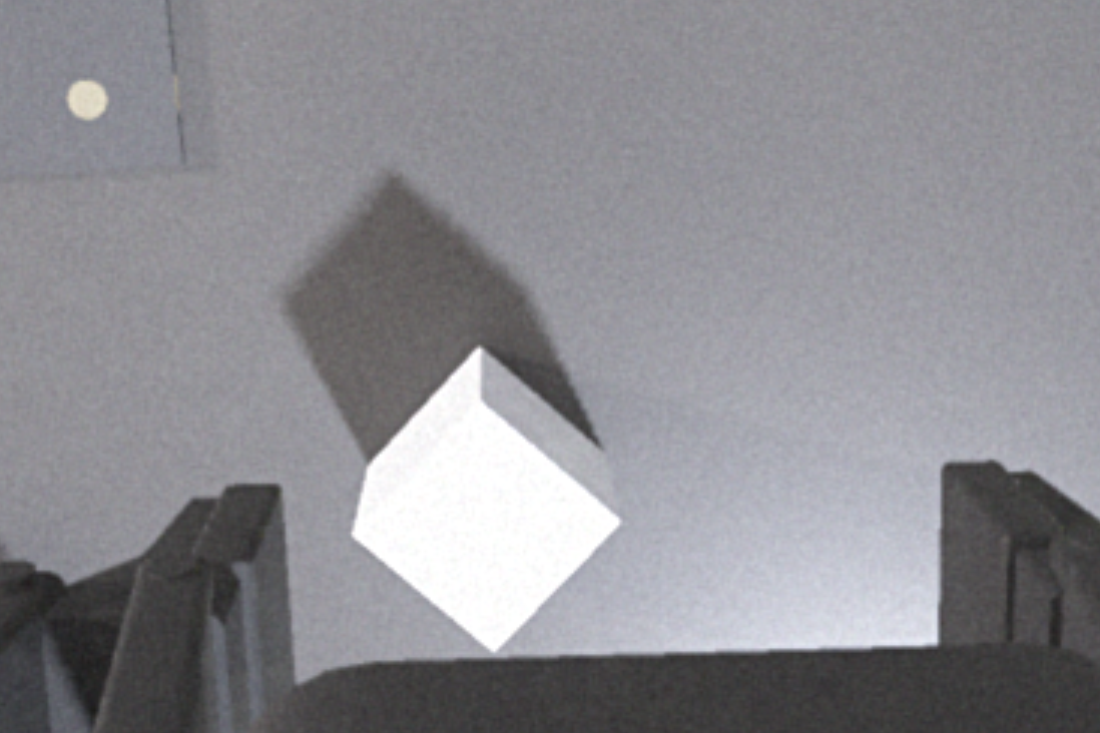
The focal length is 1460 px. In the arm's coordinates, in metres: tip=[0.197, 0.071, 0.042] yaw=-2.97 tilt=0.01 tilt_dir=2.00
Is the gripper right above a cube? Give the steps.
Cube: pixel (488, 500)
Going straight down, the gripper lands at: (562, 305)
Offset right in the picture ≈ -0.015 m
Offset up in the picture ≈ -0.026 m
Picture right, in the arm's axes = (cos(yaw), sin(yaw)) = (cos(-2.97), sin(-2.97)) = (-0.985, -0.171)
Picture up, in the arm's axes = (-sin(yaw), cos(yaw)) = (0.171, -0.985)
Move = offset right * picture right + offset up * picture up = -0.015 * (-0.985, -0.171) + (-0.026) * (0.171, -0.985) = (0.010, 0.028) m
New position = tip + move = (0.197, 0.071) + (0.010, 0.028) = (0.207, 0.099) m
Length of the move = sqrt(0.010^2 + 0.028^2) = 0.030 m
Lined up (within 0.02 m)? 0.030 >= 0.02, so no
